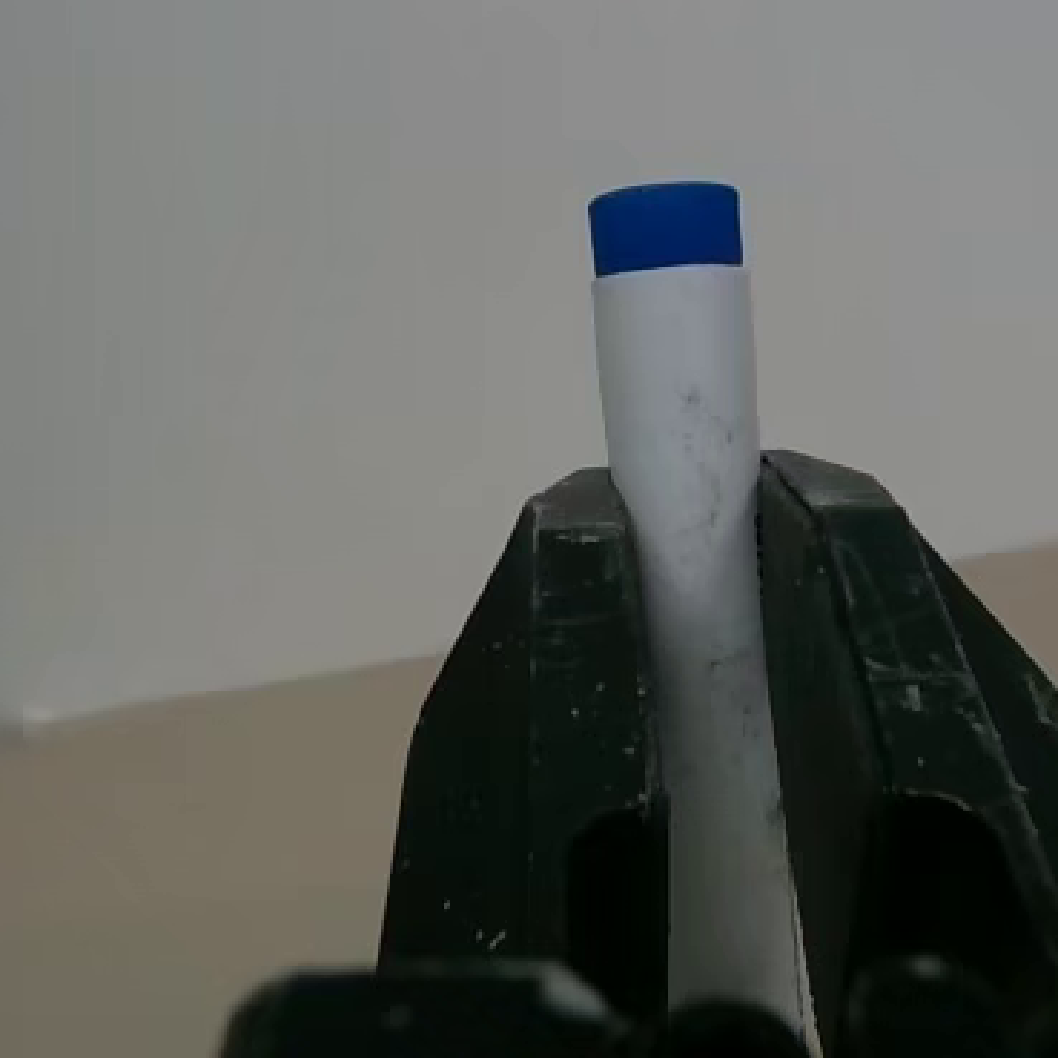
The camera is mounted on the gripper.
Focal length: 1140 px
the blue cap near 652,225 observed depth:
9.0 cm
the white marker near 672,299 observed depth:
8.9 cm
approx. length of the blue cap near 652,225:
1.2 cm
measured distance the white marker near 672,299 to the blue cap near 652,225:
0.6 cm
